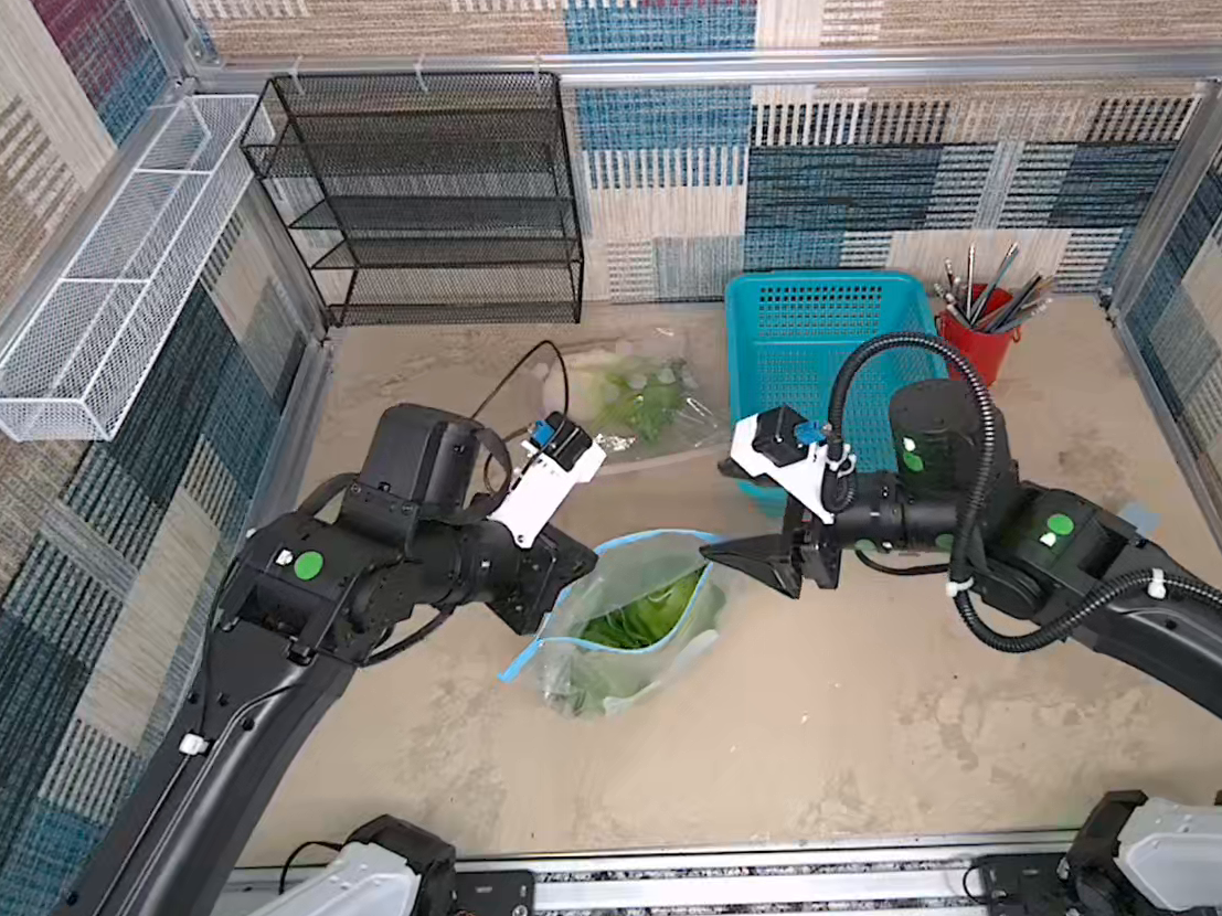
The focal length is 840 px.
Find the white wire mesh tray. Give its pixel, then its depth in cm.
(82, 365), 71.7 cm
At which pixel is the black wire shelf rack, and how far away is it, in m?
(394, 191), 1.109 m
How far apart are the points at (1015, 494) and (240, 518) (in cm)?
93.7
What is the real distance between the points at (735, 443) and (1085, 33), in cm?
71.7
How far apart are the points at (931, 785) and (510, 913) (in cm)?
41.3
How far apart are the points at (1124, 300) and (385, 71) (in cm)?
105.5
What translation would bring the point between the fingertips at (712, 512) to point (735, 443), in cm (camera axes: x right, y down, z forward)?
1.3, -6.1, -8.9
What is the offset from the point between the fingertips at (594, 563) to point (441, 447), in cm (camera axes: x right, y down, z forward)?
-7.6, -10.6, -16.6
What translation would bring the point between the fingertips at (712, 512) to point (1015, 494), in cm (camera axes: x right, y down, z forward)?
19.9, -2.8, -10.7
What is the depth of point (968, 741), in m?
0.844
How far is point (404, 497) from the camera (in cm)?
49.8
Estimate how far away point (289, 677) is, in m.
0.423
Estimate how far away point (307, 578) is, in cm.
44.3
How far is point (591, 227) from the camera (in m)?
1.162
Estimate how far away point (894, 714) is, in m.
0.863
